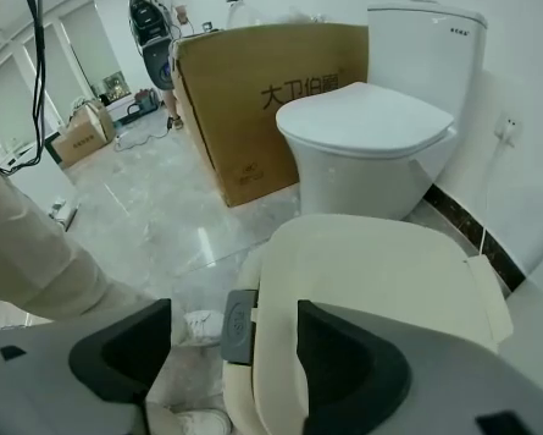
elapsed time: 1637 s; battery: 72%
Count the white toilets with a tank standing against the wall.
There is one white toilet with a tank.
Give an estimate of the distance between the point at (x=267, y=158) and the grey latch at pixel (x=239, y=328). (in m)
0.647 meters
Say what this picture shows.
A gripper's two dark-tipped jaws are over a cream-coloured lidded object with a grey part on its side, with a white toilet and a large cardboard box behind it.
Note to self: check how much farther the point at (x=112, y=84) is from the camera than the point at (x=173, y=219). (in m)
1.380 meters
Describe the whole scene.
The view looks across a shiny pale tiled floor in a bright room, with a gripper's grey and black jaws in the foreground around a cream, rounded object. Behind it are a white toilet with its lid down and a big brown cardboard box with Chinese lettering, and a plug is in a socket on the right wall. On the left are someone's light trousers and white shoes, with more boxes and another person's leg farther back.
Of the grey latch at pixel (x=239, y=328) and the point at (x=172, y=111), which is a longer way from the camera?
the point at (x=172, y=111)
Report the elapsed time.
1637 s
